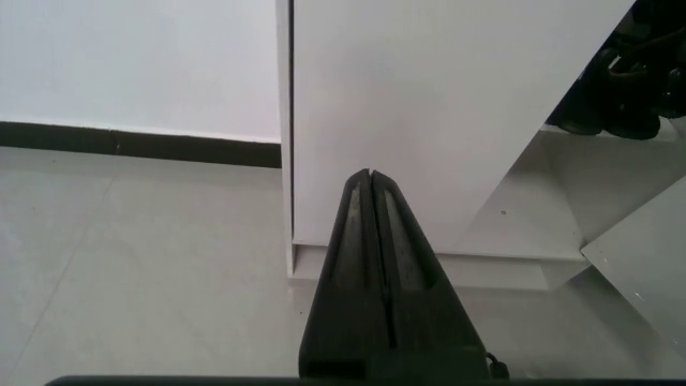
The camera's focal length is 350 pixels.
Of the spot at 178,122 and the spot at 107,305, which one is farther from the camera?
the spot at 178,122
I want to know how far the spot at 625,339 is from the camera.
555 mm
Between the spot at 599,20 and the spot at 279,344, what's closest to the camera?
the spot at 599,20
